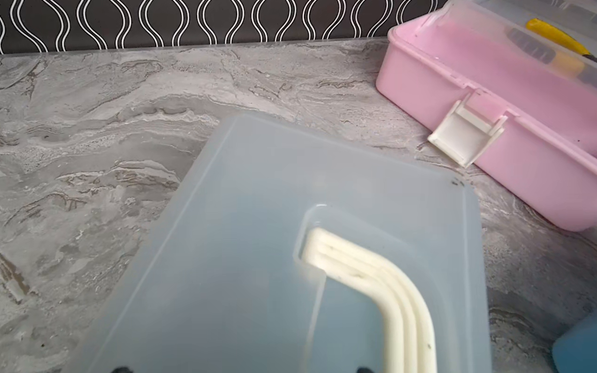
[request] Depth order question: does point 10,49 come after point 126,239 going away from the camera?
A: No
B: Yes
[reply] B: Yes
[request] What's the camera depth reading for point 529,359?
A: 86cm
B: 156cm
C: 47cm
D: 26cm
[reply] D: 26cm
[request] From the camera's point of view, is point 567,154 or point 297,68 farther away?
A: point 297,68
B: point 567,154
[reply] A: point 297,68
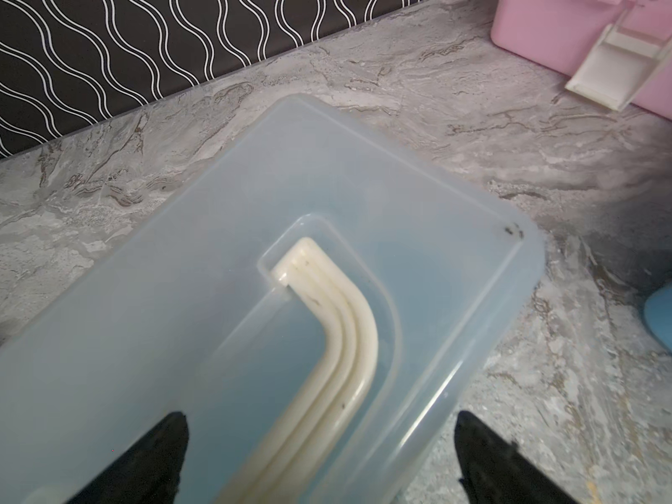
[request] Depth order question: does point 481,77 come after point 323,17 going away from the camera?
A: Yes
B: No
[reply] B: No
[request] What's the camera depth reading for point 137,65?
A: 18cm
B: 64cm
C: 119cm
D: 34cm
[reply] D: 34cm
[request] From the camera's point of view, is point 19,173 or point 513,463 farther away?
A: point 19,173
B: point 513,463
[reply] A: point 19,173
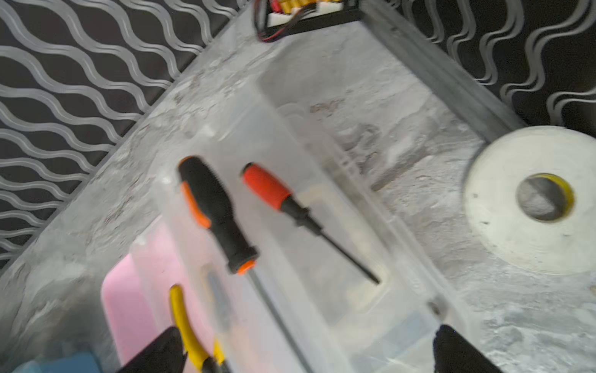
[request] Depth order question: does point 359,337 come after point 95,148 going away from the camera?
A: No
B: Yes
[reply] A: No
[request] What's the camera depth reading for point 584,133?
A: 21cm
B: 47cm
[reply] A: 21cm
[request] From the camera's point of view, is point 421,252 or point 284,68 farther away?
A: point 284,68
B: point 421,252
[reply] A: point 284,68
